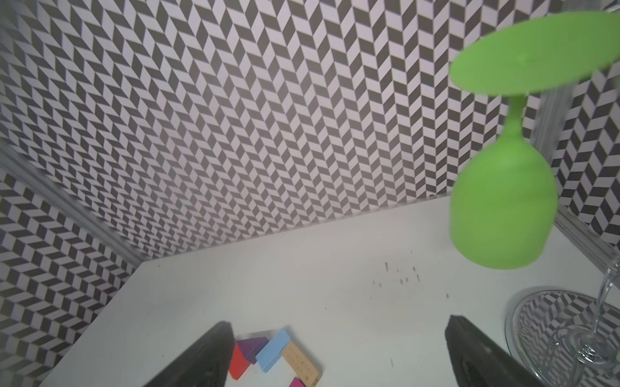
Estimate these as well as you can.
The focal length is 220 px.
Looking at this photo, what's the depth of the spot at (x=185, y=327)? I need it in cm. Approx. 43.7cm.
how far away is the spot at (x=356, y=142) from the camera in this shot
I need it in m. Approx. 0.484m.
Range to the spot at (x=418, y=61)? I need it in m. Approx. 0.379m.
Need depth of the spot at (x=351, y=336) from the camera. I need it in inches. Approx. 13.7in.
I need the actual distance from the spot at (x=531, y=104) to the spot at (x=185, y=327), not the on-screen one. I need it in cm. Approx. 79.6cm.
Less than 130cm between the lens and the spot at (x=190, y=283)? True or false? True.
